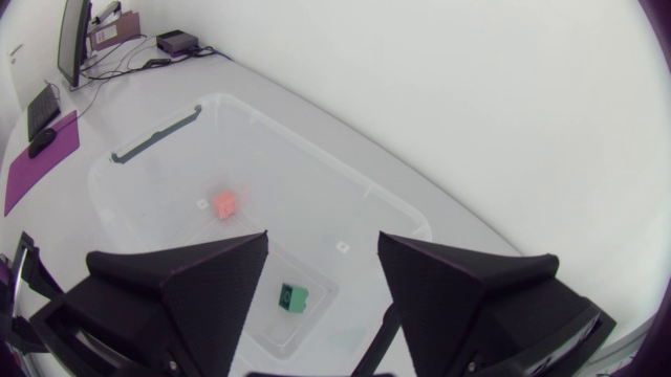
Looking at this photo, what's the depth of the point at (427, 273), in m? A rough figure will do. 0.07 m
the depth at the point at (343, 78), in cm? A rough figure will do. 52 cm
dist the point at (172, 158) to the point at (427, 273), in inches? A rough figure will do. 11 in
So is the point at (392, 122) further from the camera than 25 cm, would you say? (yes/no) yes
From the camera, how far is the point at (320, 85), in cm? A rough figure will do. 57 cm
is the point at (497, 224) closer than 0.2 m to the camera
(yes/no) no
